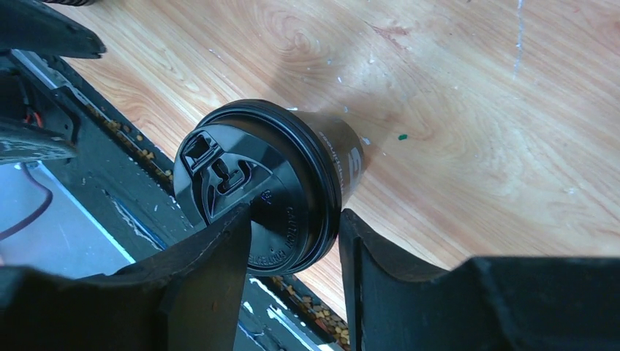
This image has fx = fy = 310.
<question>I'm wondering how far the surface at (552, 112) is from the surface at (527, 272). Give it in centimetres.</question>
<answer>Close to 18.3 cm.</answer>
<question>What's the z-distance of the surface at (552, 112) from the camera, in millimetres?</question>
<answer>I'd say 172 mm.</answer>
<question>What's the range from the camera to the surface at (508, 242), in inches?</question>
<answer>That's 7.8 in.</answer>
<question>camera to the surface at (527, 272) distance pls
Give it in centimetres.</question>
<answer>The depth is 3.3 cm.</answer>
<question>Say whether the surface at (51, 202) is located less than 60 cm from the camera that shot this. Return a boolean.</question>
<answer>True</answer>
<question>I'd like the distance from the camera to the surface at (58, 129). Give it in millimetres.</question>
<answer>It's about 372 mm away.</answer>
